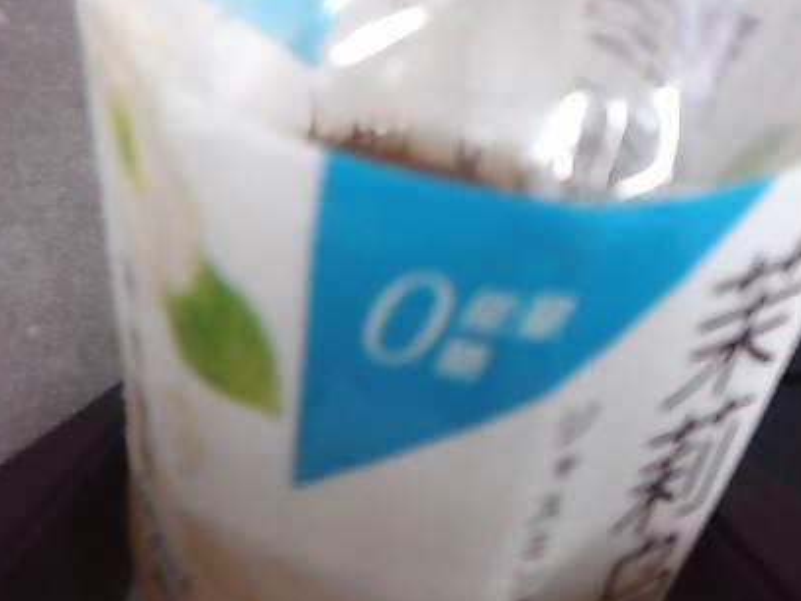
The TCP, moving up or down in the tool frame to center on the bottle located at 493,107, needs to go 0.7 in up.
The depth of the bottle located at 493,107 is 7.6 in.
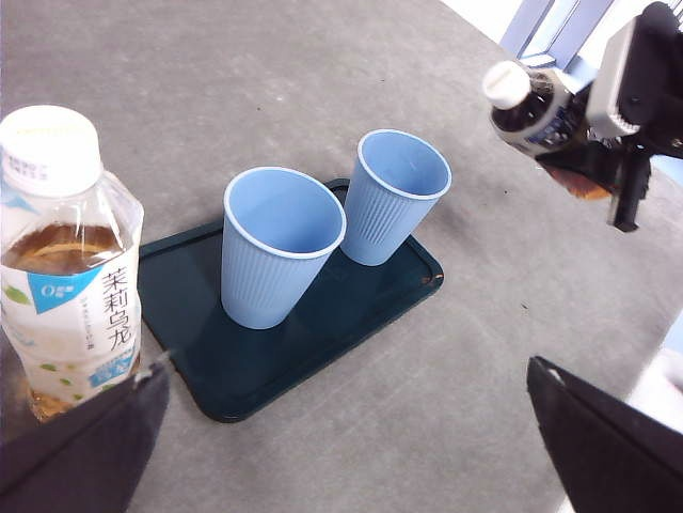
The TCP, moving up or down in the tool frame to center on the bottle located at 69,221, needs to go 0.8 in up.
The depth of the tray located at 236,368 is 13.9 in.
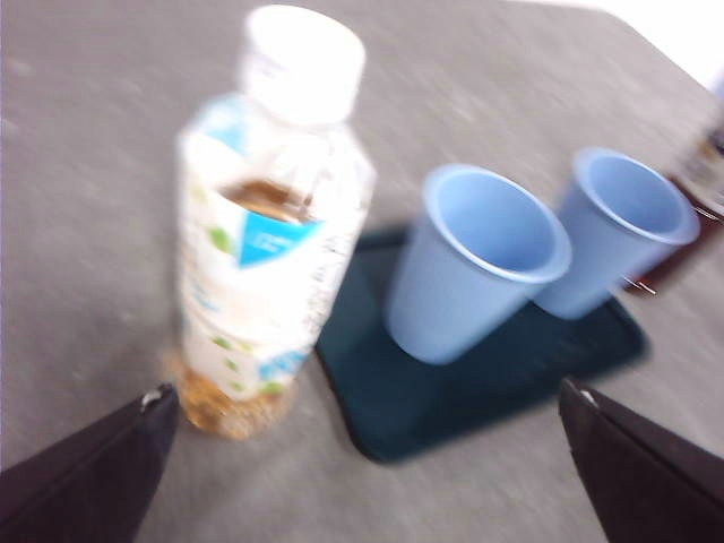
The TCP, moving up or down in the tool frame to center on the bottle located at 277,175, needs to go 1.7 in up.
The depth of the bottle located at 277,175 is 6.0 in.
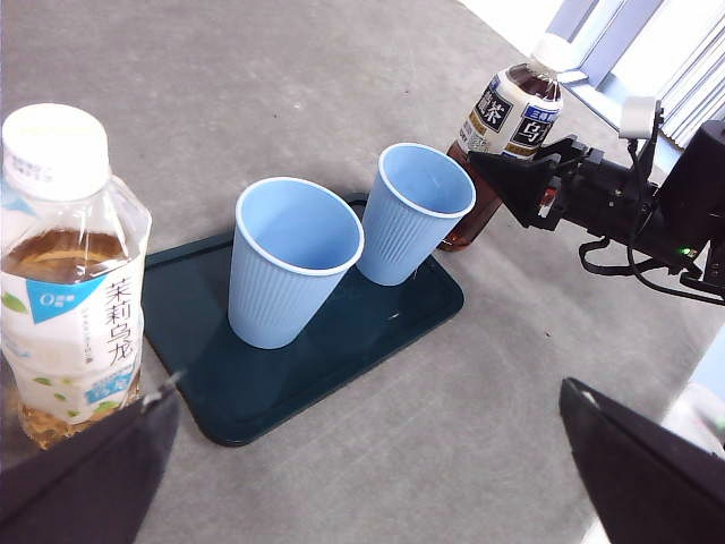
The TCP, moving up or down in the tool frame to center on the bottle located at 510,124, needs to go 1.5 in up.
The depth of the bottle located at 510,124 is 16.4 in.
